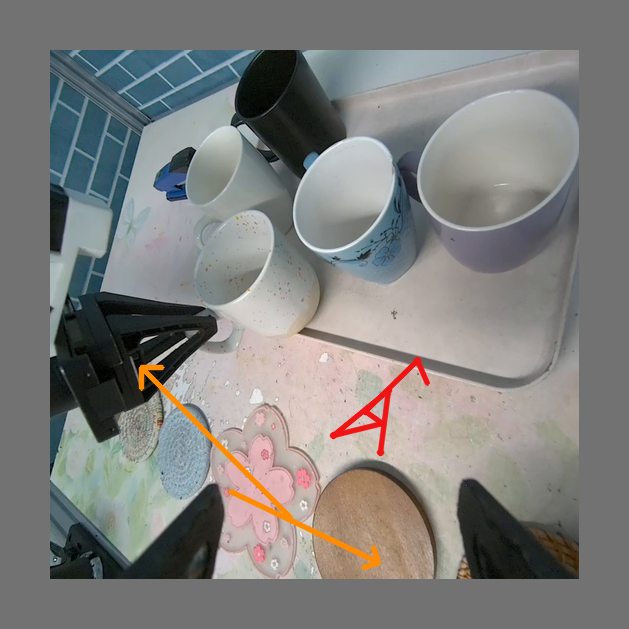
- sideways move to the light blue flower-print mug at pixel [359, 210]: right by 0.024 meters
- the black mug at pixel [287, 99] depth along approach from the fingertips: 0.277 meters
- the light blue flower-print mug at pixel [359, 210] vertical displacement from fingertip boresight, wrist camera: up by 0.054 meters
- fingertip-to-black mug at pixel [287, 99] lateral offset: left by 0.043 meters
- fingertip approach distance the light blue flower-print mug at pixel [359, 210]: 0.226 meters
